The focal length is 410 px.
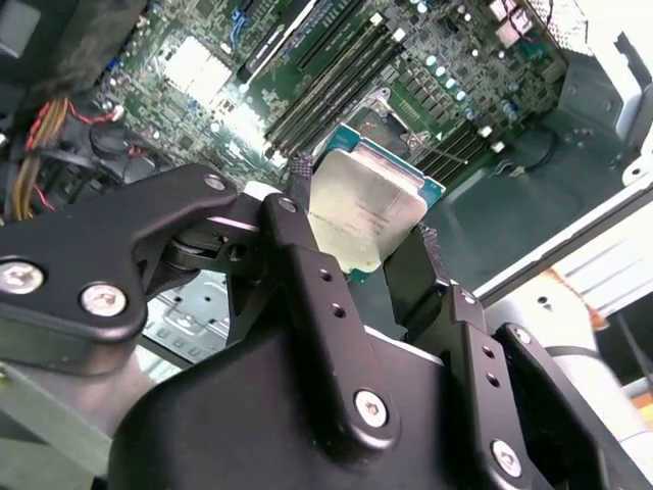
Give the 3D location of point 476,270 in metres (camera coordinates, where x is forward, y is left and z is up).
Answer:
(0.310, -0.117, -0.021)

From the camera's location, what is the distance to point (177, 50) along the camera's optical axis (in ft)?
1.103

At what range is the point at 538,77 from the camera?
0.344m

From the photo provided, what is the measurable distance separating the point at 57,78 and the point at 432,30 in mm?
281

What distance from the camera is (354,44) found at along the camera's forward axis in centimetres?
33.4

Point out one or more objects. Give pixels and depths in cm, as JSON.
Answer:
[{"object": "small flat square cpu", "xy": [375, 222], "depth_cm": 14.8}]

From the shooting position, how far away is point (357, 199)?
0.143 m

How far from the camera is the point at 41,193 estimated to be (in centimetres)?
31.4

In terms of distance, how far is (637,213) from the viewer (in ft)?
0.810

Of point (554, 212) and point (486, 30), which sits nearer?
point (554, 212)

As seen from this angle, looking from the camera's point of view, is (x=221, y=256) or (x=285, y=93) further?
(x=285, y=93)

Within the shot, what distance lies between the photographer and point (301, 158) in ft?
0.464

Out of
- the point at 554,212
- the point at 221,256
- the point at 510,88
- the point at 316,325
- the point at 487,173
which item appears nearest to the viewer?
the point at 316,325

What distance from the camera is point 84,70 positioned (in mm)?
294

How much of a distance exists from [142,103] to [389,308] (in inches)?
11.47

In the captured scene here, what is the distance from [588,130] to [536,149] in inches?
2.43

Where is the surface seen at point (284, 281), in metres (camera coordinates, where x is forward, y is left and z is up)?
(0.086, 0.009, -0.008)

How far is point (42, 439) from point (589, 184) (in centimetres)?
31.5
